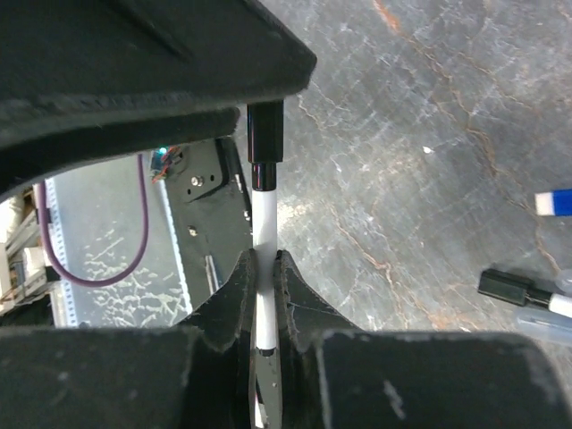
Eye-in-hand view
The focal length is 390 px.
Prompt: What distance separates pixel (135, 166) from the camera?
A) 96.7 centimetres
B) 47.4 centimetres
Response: B

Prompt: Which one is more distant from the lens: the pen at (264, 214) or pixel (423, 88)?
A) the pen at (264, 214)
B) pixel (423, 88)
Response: B

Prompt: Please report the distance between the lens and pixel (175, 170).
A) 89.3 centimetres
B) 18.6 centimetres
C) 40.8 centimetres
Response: C

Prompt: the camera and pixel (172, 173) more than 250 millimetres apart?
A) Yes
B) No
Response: A

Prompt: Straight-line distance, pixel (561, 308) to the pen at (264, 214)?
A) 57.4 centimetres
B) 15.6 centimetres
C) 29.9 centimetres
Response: B

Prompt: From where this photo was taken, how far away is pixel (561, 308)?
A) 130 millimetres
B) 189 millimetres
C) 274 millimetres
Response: B

